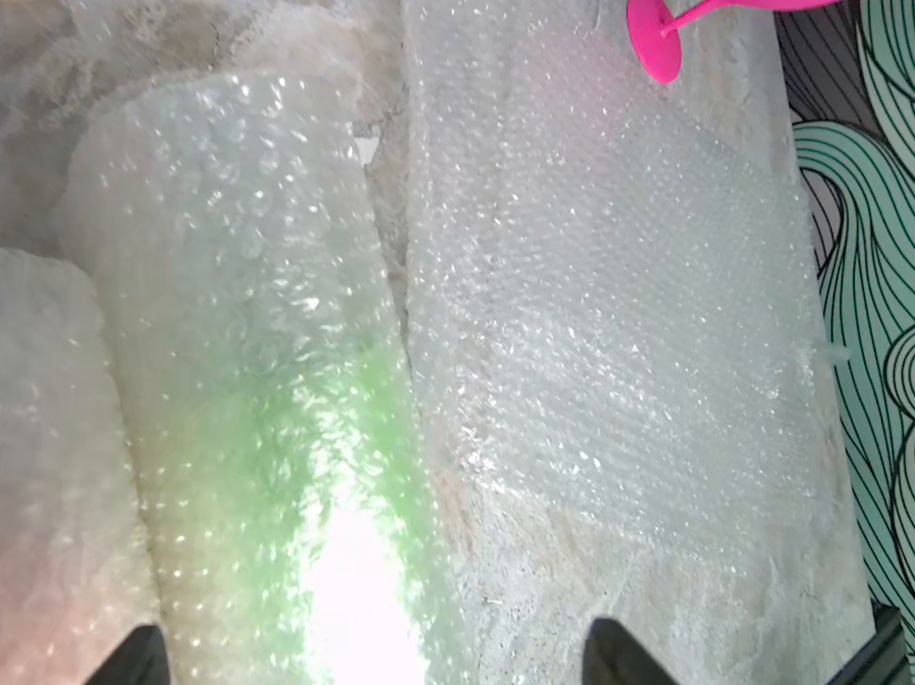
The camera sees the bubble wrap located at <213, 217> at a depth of 15.4 cm.
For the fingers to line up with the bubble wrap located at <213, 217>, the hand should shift 4.4 cm to the left.
